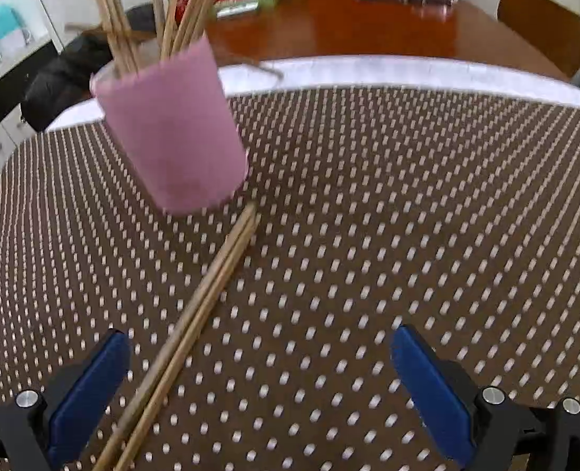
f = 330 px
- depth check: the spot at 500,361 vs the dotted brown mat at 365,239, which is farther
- The dotted brown mat at 365,239.
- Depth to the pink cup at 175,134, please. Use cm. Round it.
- 18 centimeters.
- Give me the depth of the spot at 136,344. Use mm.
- 166 millimeters.
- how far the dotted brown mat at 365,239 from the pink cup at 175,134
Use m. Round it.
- 0.13 meters.
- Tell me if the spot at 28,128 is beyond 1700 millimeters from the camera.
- No.
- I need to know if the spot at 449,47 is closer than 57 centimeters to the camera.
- Yes.
